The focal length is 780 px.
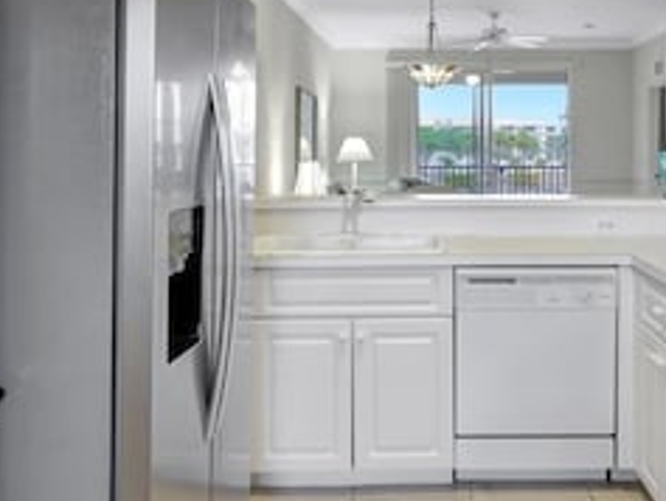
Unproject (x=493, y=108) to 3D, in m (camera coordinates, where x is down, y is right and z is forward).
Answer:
(-1.81, 2.06, 9.55)

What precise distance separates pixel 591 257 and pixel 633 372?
1.54ft

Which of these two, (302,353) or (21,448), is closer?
(21,448)

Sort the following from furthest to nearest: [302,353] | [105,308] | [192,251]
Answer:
[302,353], [192,251], [105,308]

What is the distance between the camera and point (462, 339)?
3.05m

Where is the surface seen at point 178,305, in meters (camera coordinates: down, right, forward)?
(0.11, -0.32, 1.81)

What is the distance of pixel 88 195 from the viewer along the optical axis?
1.53m

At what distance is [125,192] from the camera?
5.00 ft

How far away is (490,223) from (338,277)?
0.94 m

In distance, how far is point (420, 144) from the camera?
978 cm

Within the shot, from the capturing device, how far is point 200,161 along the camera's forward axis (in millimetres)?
1856

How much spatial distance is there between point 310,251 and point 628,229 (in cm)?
149

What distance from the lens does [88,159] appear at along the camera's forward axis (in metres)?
1.52

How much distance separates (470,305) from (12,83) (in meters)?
1.95

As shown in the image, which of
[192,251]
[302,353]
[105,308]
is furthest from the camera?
[302,353]

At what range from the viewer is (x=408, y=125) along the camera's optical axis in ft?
32.0

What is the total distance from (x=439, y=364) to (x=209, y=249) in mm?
1402

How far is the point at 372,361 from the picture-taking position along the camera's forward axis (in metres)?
3.09

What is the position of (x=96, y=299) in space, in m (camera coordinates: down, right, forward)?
(0.08, -0.42, 1.56)

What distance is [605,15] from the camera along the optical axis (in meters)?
7.43

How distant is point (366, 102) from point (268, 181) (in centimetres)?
413

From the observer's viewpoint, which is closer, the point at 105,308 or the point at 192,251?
the point at 105,308
